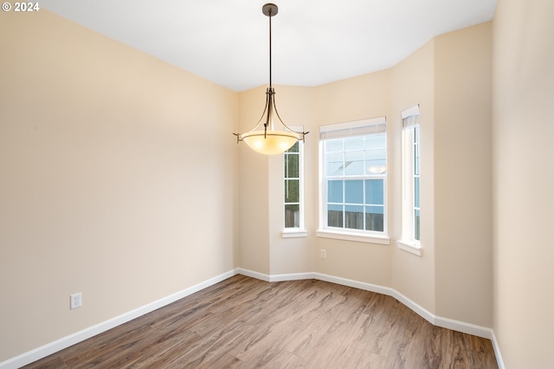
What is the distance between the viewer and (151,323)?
2.65 metres

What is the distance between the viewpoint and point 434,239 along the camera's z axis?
2586 mm

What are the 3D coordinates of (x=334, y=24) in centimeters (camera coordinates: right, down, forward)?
(53, -148, 241)

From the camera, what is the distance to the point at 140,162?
283cm

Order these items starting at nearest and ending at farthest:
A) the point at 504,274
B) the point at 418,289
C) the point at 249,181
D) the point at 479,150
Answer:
the point at 504,274
the point at 479,150
the point at 418,289
the point at 249,181

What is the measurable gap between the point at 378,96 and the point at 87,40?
3.20 metres

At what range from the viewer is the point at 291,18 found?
2.32 m

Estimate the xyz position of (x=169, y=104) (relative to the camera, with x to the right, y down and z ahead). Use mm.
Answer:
(-1294, -961, 3123)

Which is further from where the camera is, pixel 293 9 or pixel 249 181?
pixel 249 181

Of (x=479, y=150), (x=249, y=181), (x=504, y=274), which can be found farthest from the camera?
(x=249, y=181)

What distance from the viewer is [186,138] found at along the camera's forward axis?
131 inches

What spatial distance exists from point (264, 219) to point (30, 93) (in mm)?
2805

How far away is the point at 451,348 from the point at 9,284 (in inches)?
141

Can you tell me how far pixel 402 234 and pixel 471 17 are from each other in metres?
2.24

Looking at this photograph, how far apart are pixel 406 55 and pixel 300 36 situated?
129cm

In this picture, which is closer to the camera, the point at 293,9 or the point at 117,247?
the point at 293,9

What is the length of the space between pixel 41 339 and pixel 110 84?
7.56 feet

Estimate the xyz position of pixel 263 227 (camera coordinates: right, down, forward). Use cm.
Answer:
(-20, 63, 385)

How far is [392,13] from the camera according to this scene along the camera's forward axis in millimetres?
2246

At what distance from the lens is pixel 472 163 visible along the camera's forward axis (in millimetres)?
2406

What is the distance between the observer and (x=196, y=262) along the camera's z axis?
343 centimetres

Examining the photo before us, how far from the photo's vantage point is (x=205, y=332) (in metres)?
2.49

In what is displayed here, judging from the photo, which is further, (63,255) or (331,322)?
(331,322)
